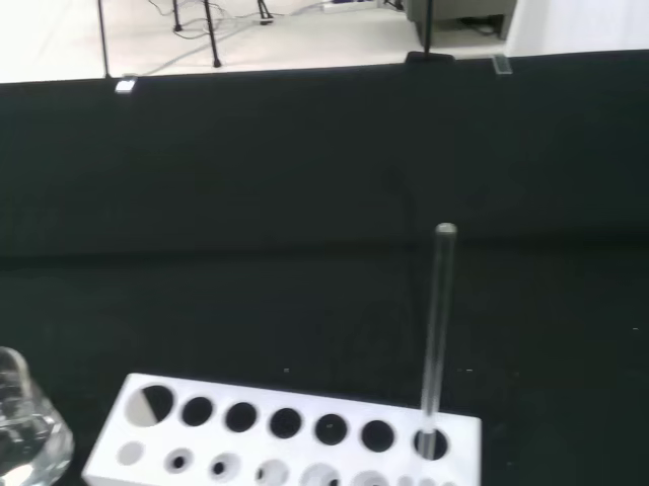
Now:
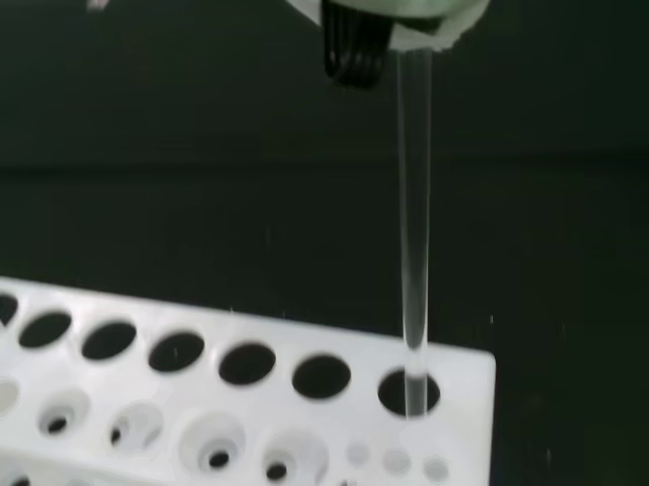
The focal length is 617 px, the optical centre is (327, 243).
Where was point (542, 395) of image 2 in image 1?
[505, 424]
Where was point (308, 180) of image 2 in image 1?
[327, 259]
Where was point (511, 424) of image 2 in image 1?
[487, 445]
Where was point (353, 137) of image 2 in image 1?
[356, 219]
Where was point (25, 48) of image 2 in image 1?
[70, 134]
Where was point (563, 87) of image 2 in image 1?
[512, 171]
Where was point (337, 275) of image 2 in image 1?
[358, 339]
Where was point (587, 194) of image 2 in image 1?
[531, 267]
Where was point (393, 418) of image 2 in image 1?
[424, 461]
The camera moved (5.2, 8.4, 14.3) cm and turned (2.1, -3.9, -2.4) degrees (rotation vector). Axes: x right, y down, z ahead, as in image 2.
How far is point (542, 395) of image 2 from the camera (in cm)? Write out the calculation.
Match in image 1: (505, 424)
Lens distortion: small
Corrected for the turn = (505, 424) rotated by (-2.1, 3.9, 2.4) degrees = (545, 462)
Parallax in y = 462 - 395 = 67 px
Pixels from centre = 462 - 243 = 219 px
Depth = (focal length · move down - pixels from centre · move ahead) / parallax = (617 · 8.4 - 219 · 14.3) / 67 = (5182.8 - 3131.7) / 67 = 2051.1 / 67 = 30.6 cm
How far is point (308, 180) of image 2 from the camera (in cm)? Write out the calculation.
Match in image 1: (327, 259)
Lens distortion: small
Corrected for the turn = (327, 259) rotated by (-2.1, 3.9, 2.4) degrees = (368, 283)
Parallax in y = 283 - 180 = 103 px
Pixels from centre = 283 - 243 = 40 px
Depth = (focal length · move down - pixels from centre · move ahead) / parallax = (617 · 8.4 - 40 · 14.3) / 103 = (5182.8 - 572) / 103 = 4610.8 / 103 = 44.8 cm
